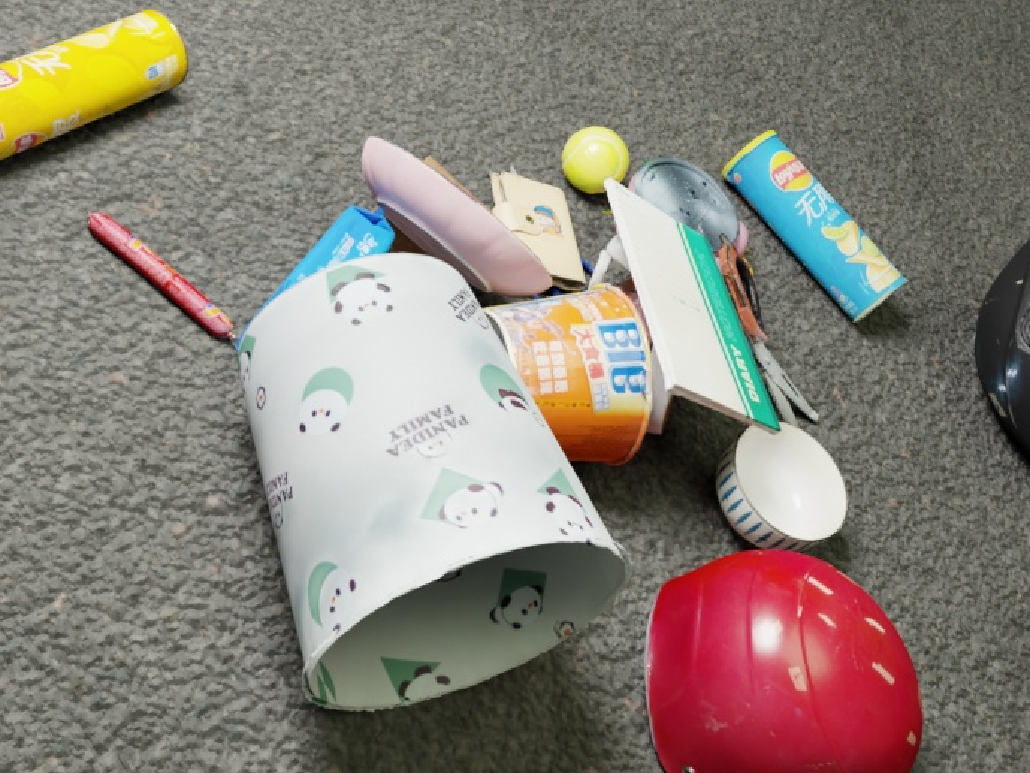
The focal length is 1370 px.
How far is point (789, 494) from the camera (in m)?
1.16
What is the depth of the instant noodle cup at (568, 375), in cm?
110.8
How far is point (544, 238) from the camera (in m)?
1.25
